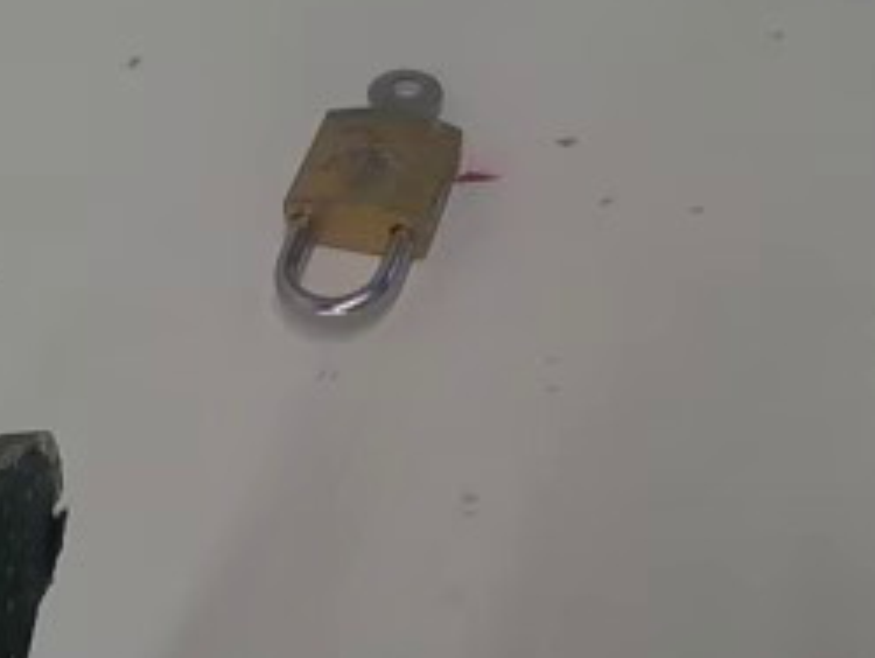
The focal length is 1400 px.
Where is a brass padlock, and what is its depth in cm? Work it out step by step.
Location: (379, 166)
Endpoints: (297, 168), (435, 221)
Apparent span = sqrt((435 - 297)**2 + (221 - 168)**2) = 148 px
True span ~ 2.4 cm
Depth = focal length * true span / apparent span = 1400 * 2.4 / 148 = 22.7 cm
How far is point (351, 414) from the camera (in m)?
0.202
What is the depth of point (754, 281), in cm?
21.0
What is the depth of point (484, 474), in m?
0.193
